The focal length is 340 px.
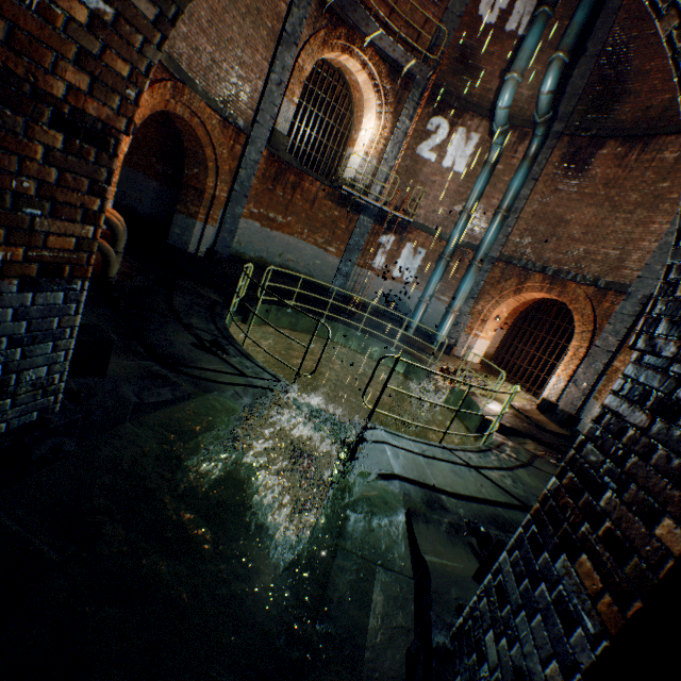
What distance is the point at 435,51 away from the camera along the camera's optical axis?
12.7m

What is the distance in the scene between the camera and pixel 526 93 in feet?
44.0

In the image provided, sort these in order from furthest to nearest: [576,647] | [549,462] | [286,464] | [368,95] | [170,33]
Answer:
[368,95] > [549,462] > [286,464] > [170,33] > [576,647]

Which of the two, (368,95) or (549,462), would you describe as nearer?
(549,462)

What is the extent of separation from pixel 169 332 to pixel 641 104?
16.1 meters

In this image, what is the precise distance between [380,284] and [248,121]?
8.13 meters

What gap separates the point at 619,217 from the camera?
1125cm

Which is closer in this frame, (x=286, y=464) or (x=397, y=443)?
(x=286, y=464)

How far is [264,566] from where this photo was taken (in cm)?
279

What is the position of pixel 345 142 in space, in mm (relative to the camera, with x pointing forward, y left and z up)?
(16609, -234, 9680)

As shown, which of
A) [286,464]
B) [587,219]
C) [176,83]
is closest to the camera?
[286,464]

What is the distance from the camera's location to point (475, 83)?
13758 millimetres

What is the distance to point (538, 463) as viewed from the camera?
23.7 feet

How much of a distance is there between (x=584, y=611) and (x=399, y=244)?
49.6 ft

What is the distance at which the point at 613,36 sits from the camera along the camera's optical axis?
461 inches

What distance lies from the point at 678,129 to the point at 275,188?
1312 centimetres

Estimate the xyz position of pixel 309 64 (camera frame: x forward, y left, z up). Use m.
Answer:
(11.88, 1.09, 9.63)

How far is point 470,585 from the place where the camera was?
110 inches

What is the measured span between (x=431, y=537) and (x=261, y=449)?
2.14 metres

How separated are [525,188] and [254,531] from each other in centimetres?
1519

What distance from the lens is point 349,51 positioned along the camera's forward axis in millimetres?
12516

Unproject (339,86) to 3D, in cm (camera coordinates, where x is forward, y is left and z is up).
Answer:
(1538, 2, 1147)

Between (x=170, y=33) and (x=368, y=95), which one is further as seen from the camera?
(x=368, y=95)
